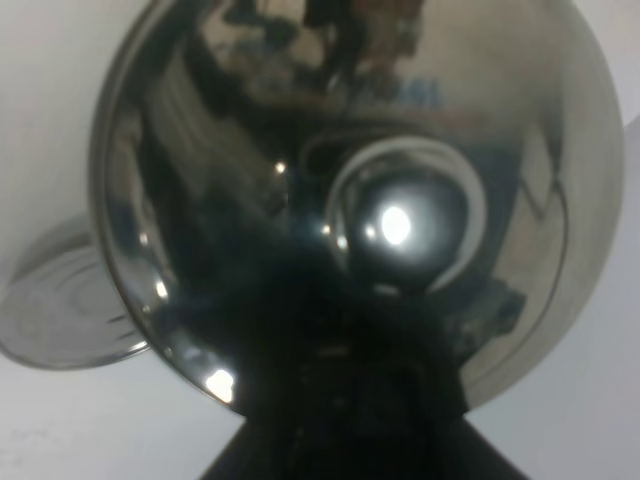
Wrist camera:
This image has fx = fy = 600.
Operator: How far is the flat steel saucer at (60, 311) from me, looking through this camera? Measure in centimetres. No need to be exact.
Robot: Maybe 28 centimetres.
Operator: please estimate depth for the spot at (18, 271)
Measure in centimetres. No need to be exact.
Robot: About 25 centimetres from the camera.
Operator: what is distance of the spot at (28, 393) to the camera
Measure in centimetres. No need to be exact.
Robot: I'd say 31 centimetres.
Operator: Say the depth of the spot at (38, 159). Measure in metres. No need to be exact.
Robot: I'd estimate 0.21 metres.
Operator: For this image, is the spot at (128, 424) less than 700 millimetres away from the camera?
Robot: Yes
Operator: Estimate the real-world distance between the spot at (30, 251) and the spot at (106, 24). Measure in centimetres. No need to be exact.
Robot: Around 10 centimetres, point to point.
